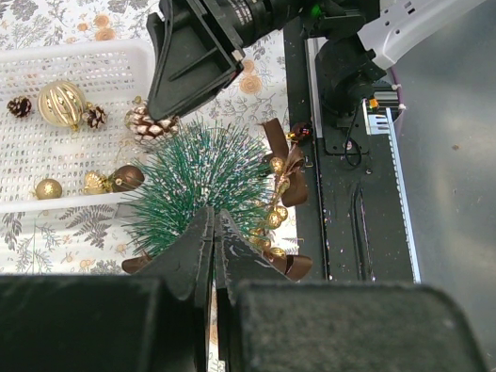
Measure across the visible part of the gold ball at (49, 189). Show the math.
True span ~ 3.7 cm
Edges: (36, 189), (61, 189)
Apparent span = 61 - 36 = 25 px
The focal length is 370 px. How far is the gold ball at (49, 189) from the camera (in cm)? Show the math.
Depth = focal length * true span / apparent span = 370 * 3.7 / 25 = 54.8 cm
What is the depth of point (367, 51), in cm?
48.3
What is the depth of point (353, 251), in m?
0.543
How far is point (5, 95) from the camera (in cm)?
64.6
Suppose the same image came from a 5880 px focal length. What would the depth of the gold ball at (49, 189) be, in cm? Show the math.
Depth = focal length * true span / apparent span = 5880 * 3.7 / 25 = 870.2 cm
